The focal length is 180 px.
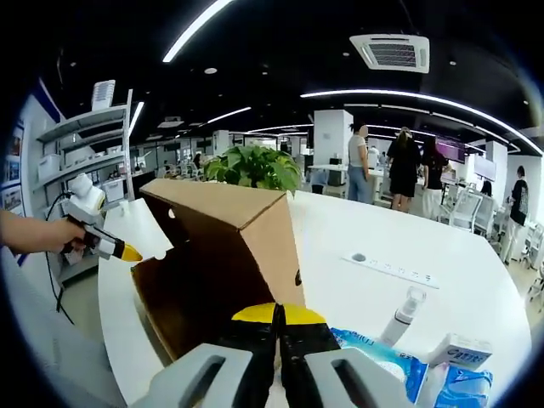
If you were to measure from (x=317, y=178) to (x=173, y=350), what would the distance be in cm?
450.9

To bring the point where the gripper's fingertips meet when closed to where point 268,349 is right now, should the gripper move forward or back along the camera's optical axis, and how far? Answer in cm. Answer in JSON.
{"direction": "back", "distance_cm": 6.8}

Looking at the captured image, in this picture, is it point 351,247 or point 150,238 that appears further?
point 150,238

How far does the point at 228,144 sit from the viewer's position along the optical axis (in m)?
5.760

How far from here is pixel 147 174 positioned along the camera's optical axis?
2115mm

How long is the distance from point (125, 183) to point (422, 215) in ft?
13.790

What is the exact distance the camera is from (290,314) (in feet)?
0.295

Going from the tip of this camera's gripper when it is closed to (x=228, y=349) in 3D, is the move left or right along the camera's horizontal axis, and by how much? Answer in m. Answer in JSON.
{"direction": "left", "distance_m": 0.031}

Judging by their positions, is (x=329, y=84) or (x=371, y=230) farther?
(x=329, y=84)

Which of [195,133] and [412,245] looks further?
[195,133]

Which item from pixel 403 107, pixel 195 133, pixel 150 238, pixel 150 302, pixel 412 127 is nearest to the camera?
pixel 150 302

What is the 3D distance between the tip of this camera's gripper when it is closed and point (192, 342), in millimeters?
221

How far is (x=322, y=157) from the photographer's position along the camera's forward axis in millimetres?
5347

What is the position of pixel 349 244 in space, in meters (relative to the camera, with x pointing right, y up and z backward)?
(0.223, -0.078, -0.530)

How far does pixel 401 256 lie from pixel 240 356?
0.553m

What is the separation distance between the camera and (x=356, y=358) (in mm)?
47

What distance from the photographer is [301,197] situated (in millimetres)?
1061

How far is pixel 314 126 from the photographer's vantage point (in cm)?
521.2

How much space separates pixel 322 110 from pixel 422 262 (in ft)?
19.305

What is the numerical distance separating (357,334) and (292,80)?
4280mm

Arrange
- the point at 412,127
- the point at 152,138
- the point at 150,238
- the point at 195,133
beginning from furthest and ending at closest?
the point at 195,133
the point at 152,138
the point at 412,127
the point at 150,238

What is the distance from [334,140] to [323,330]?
582.1 cm

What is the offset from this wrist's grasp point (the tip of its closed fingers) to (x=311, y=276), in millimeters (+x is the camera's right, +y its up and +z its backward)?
(64, -76, -267)

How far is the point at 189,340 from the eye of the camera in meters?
0.215

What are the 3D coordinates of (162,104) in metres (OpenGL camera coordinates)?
(-2.980, 2.974, -3.198)

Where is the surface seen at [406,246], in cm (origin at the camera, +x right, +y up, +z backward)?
(43.1, -9.2, -48.9)

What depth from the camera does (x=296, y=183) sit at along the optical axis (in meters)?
0.682
